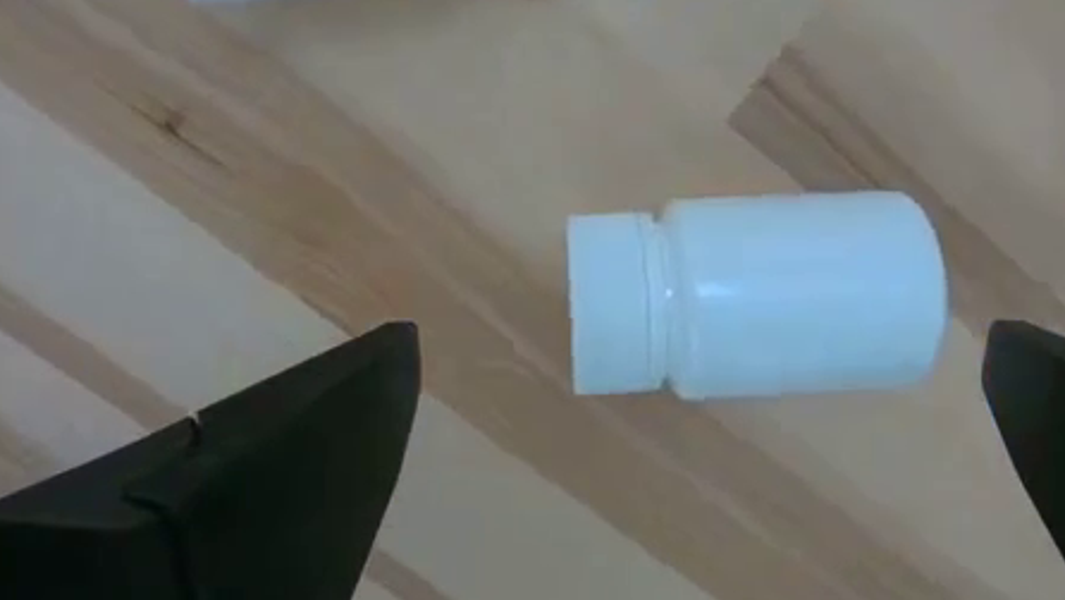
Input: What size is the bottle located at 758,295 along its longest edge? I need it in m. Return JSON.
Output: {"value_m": 0.069}
